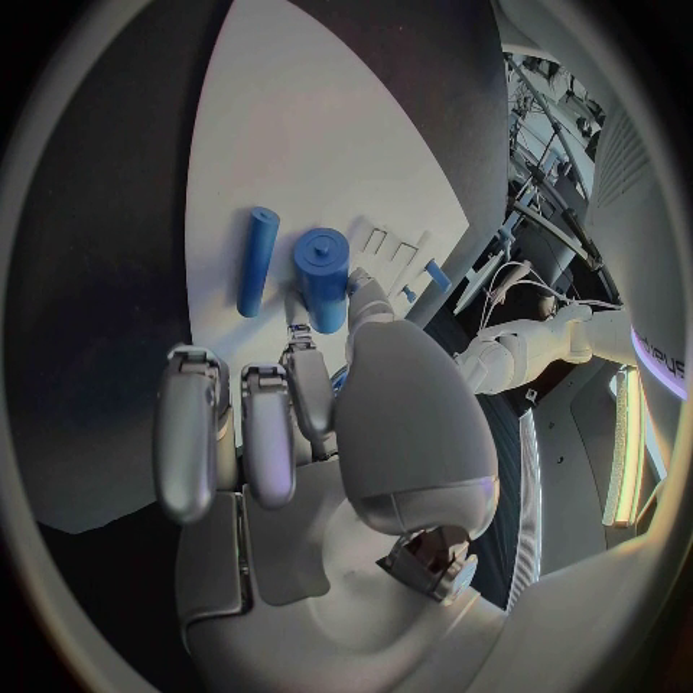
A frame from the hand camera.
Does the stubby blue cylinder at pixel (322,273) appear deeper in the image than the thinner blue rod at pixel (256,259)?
yep
